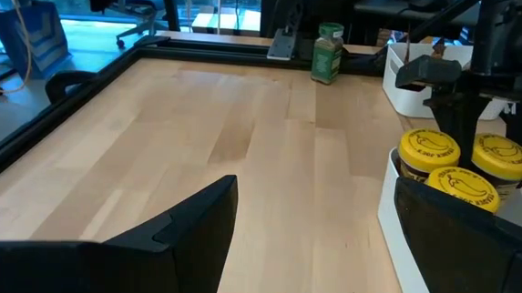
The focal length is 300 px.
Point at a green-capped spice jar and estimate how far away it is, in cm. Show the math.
Location: (329, 43)
Edges: (322, 82), (332, 23)
Size in the image = √((332 - 322)² + (82 - 23)²) = 60 px
Actual size ≈ 11.0 cm
Distance from the camera = focal length · actual size / size in the image = 300 · 11.0 / 60 = 55.0 cm
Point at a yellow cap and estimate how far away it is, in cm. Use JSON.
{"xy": [501, 157], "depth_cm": 24.5}
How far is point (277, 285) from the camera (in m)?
0.267
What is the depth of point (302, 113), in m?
0.494
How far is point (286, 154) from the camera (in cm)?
41.2
